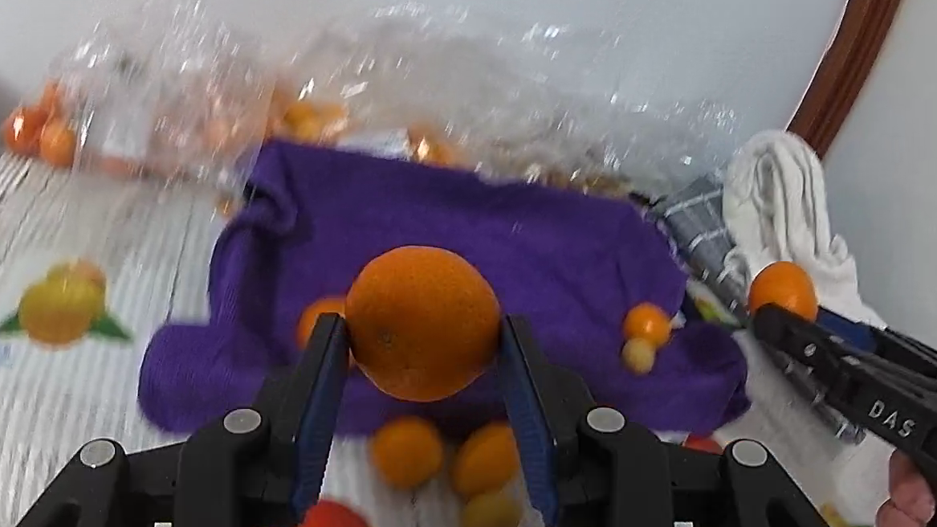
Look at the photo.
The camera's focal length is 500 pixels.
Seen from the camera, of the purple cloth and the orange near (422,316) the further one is the purple cloth.
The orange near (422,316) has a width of 3.6 centimetres.
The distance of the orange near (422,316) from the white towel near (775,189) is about 46.7 centimetres.
